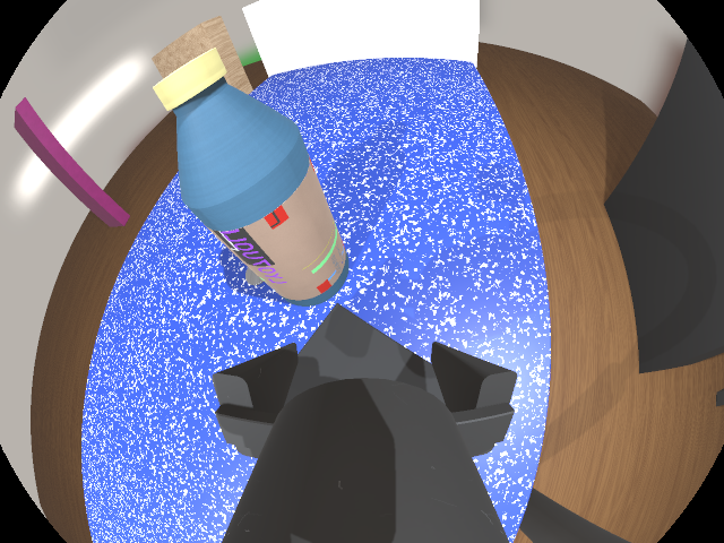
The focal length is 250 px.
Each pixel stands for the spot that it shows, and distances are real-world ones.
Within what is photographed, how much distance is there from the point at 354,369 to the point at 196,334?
0.546 feet

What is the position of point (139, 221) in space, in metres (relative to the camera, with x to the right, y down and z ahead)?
(-1.774, -0.402, 1.406)

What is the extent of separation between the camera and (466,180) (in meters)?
0.23

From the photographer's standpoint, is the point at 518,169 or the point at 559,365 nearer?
the point at 518,169

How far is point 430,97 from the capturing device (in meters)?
0.33

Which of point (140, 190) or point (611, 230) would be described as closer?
point (611, 230)

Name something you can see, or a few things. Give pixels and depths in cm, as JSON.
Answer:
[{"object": "bottle", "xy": [253, 183], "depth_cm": 8.8}]

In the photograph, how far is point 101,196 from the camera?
3.795 ft

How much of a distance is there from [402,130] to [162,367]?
1.308ft

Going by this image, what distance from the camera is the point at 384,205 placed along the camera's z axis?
232 millimetres

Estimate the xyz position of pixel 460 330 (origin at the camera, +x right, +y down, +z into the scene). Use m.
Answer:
(0.072, 0.043, 0.169)

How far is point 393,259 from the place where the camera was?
204mm

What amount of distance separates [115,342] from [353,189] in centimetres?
37.5

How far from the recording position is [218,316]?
8.08 inches

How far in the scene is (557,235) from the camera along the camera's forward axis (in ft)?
2.74

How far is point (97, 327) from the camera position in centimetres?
101.6

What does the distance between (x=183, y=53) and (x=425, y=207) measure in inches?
75.82
